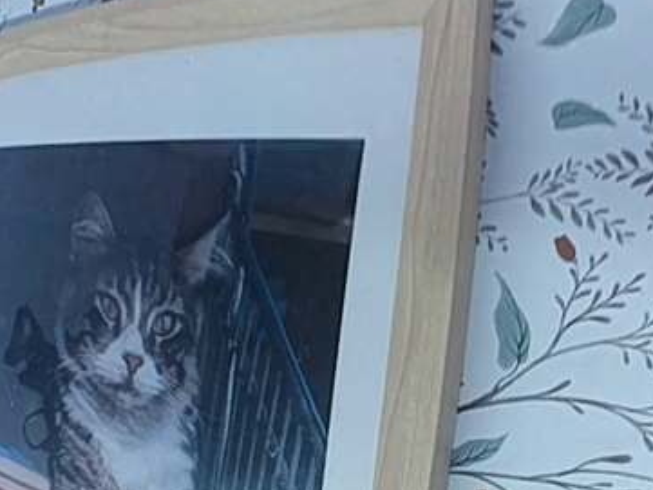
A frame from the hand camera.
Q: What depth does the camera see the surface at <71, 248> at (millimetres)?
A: 290
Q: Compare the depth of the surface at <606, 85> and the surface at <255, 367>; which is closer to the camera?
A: surface at <606, 85>
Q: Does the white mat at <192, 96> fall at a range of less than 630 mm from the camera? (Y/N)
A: Y
